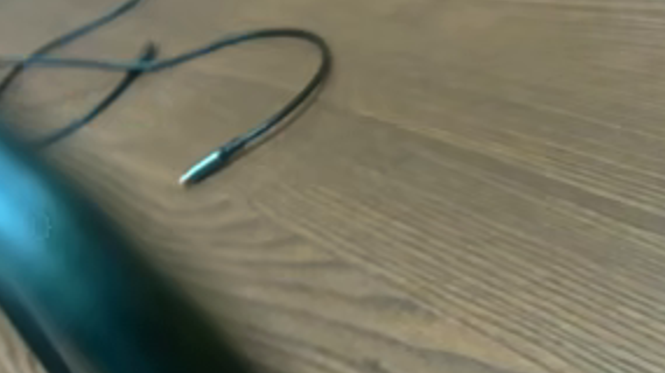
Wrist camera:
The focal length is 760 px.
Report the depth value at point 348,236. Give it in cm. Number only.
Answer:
38
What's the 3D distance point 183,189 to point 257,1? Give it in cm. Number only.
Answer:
22
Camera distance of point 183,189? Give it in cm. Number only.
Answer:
46
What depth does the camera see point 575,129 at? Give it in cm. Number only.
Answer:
38
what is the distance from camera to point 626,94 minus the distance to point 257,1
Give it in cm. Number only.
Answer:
-23
